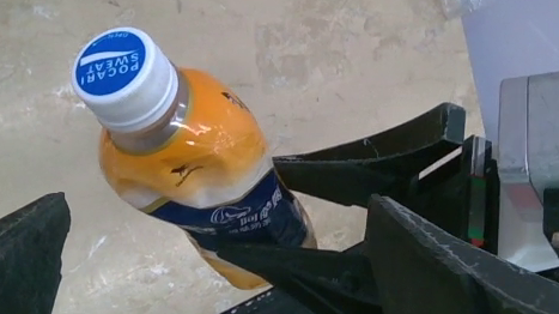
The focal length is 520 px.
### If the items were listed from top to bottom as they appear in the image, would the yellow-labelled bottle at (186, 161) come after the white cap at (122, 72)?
yes

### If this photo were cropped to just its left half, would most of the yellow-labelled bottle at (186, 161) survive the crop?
yes

